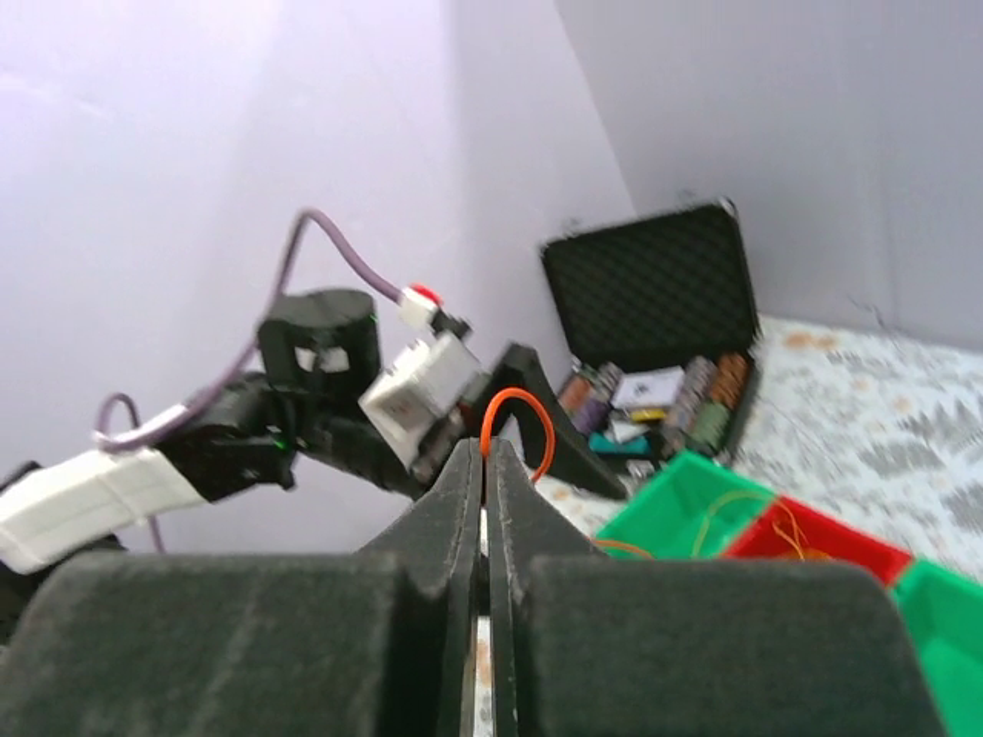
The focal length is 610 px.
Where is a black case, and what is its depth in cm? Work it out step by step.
Position in the image: (653, 292)
Edge pixels: (575, 367), (757, 323)
Size in pixels = √((757 - 575)² + (367 - 323)²) = 187 px
Physical size ≈ 28.9 cm
Depth = focal length × physical size / size in pixels = 610 × 28.9 / 187 = 94.3 cm
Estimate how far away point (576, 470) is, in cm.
39.8
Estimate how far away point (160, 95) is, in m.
0.672
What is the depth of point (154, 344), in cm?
72.5
